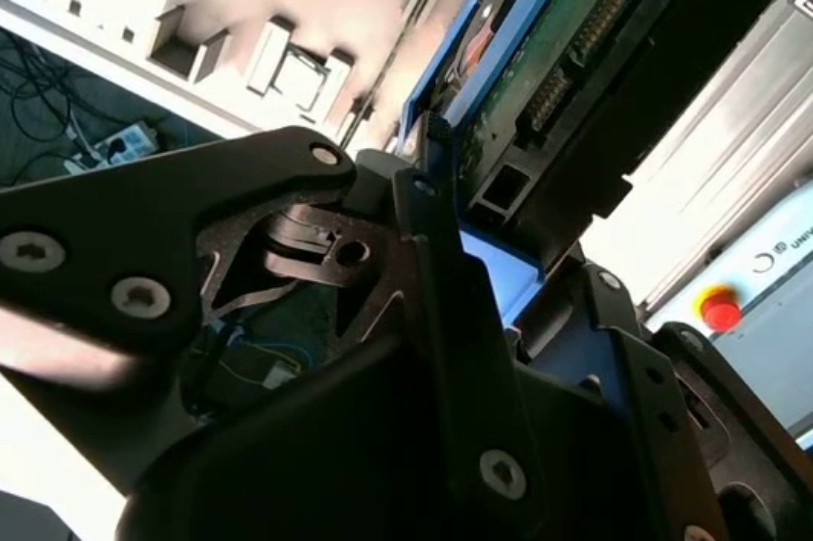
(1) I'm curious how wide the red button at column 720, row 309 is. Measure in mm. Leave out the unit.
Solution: 30
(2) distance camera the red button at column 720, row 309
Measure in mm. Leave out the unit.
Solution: 482
